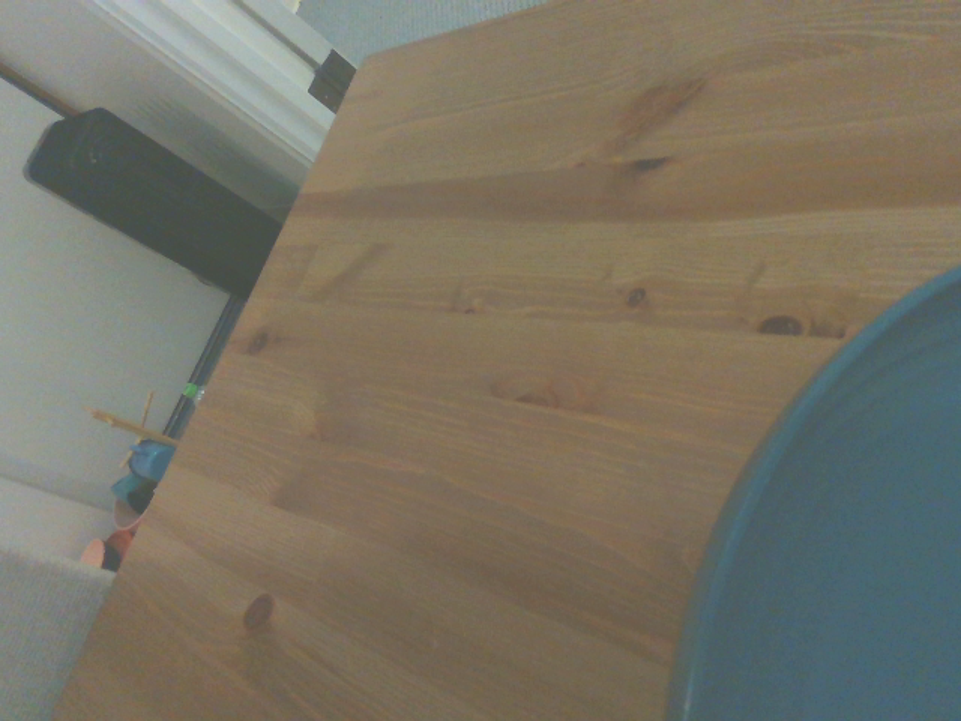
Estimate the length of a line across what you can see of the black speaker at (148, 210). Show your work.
Real span ≈ 21.6 cm
Edges: (132, 238), (179, 159)
Apparent span = sqrt((179 - 132)^2 + (238 - 159)^2) = 92 px
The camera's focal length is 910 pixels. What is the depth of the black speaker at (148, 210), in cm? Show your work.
Depth = focal length * real span / apparent span = 910 * 21.6 / 92 = 213.7 cm
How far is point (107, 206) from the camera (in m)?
2.065
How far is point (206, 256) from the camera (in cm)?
223.5
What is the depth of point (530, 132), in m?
0.558
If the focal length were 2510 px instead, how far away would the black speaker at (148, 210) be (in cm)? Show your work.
Depth = focal length * real span / apparent span = 2510 * 21.6 / 92 = 589.3 cm
